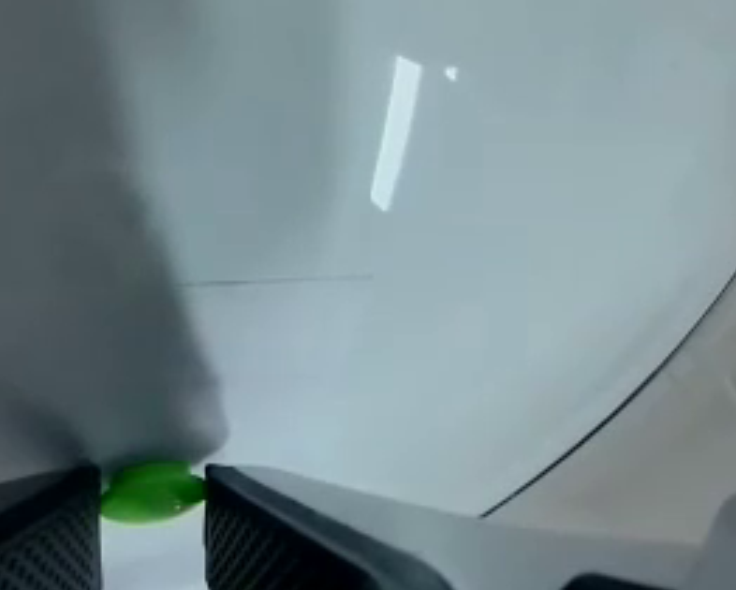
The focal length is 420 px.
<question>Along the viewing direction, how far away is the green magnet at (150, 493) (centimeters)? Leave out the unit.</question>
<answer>10.0</answer>
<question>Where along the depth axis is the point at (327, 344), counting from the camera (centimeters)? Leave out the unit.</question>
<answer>9.2</answer>
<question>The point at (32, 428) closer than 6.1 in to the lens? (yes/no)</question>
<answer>Yes</answer>
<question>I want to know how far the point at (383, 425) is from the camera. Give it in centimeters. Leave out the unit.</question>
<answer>14.1</answer>
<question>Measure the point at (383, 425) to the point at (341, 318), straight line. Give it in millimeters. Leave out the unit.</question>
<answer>66</answer>
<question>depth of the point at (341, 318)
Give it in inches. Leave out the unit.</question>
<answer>3.4</answer>
